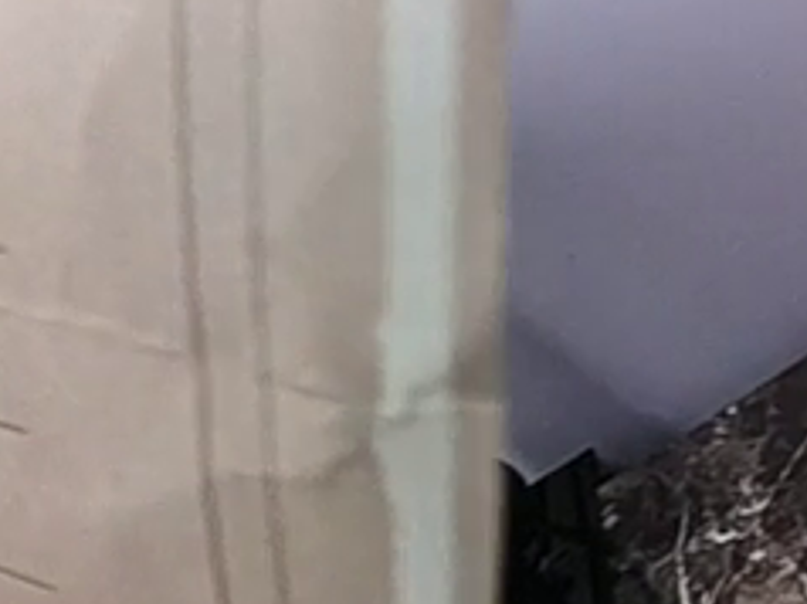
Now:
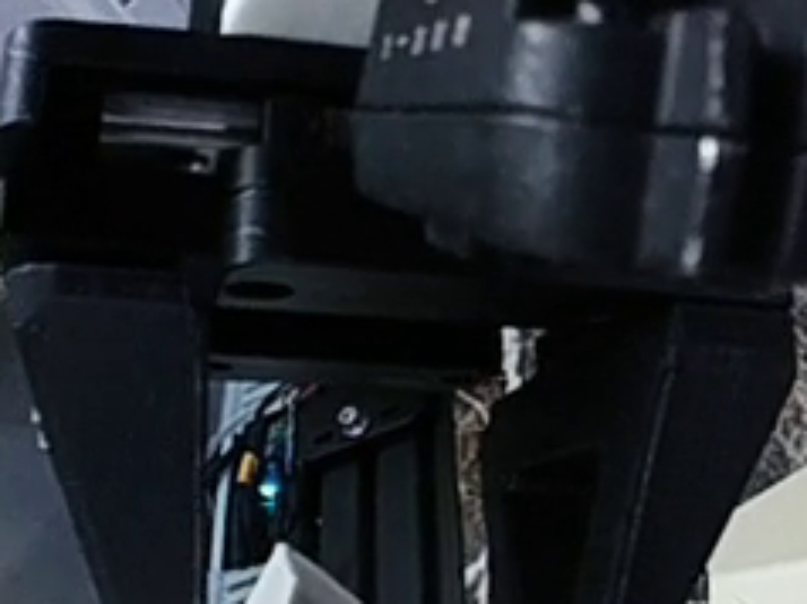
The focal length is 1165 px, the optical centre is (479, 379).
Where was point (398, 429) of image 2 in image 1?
out of view
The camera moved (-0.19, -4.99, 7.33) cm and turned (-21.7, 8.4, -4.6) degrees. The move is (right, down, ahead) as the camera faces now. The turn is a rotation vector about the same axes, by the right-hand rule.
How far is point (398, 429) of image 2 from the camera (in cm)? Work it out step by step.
In image 1: out of view, so can't triangulate
Depth ≈ 51.5 cm
